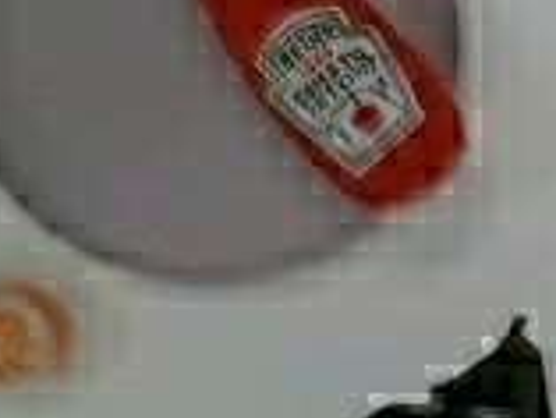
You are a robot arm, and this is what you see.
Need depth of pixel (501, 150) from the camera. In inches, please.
21.2

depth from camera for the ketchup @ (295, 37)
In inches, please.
19.4

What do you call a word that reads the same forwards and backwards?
A word that reads the same both ways is called a palindrome.

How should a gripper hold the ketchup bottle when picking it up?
Grip it gently around the middle so it doesn't get squeezed or slip.

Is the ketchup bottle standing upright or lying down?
Lying down

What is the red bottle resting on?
A round grey plate

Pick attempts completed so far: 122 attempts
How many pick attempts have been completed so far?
122 attempts

